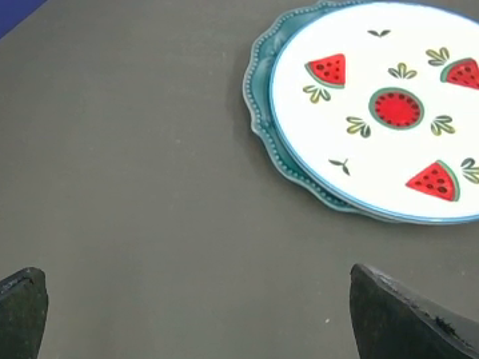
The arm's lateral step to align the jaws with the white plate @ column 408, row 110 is 15.8 centimetres to the right.
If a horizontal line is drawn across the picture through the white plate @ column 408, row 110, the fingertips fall below it.
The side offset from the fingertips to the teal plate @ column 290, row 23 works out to 7.5 centimetres to the right.
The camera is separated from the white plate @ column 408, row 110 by 38.6 centimetres.
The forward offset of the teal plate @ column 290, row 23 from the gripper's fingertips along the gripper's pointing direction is 30.7 centimetres.
